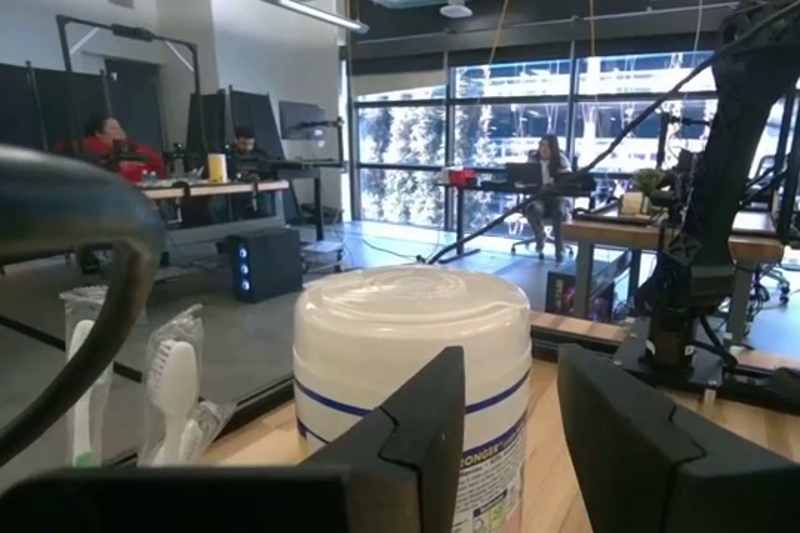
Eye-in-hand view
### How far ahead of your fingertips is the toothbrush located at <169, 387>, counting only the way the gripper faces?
Moving straight along its axis, the tool tip reaches the level of the toothbrush located at <169, 387> after 0.070m.

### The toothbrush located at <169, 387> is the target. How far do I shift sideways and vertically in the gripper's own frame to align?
The sideways and vertical offset from the gripper's axis to the toothbrush located at <169, 387> is 0.134m left and 0.056m down.

